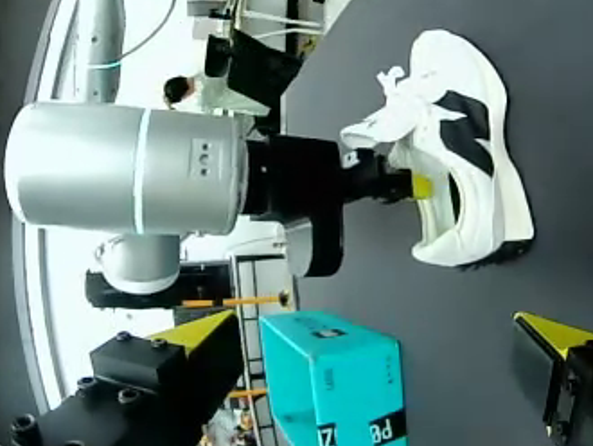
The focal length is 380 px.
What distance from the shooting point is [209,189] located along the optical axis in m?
0.265

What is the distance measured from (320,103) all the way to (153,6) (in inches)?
136.41

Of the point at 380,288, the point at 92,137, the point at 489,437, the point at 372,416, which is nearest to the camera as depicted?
the point at 92,137

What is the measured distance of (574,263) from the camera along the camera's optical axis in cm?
28.2

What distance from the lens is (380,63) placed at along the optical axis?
24.41 inches

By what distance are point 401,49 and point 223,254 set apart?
2.978 m

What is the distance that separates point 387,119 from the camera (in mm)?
370

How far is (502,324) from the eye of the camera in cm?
37.6

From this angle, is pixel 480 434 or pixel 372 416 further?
pixel 372 416

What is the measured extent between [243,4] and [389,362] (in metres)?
3.343

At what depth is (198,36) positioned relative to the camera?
342.6cm

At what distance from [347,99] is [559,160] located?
1.720 ft

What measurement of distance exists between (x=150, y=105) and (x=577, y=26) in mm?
3607

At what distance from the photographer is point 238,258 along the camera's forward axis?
10.405ft

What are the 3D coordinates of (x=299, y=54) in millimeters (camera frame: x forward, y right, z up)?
(3481, -20, 1635)

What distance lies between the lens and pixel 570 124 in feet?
0.901

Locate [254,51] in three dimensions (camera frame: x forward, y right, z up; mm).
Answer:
(2225, -303, 1064)

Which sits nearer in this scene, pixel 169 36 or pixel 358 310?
pixel 358 310

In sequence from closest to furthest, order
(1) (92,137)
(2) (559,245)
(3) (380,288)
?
(1) (92,137) < (2) (559,245) < (3) (380,288)

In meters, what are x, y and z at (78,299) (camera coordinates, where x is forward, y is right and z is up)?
(3.078, -2.063, -0.750)

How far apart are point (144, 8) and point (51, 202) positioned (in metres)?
4.010

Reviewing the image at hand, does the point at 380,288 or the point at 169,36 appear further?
the point at 169,36

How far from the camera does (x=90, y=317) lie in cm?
309.2
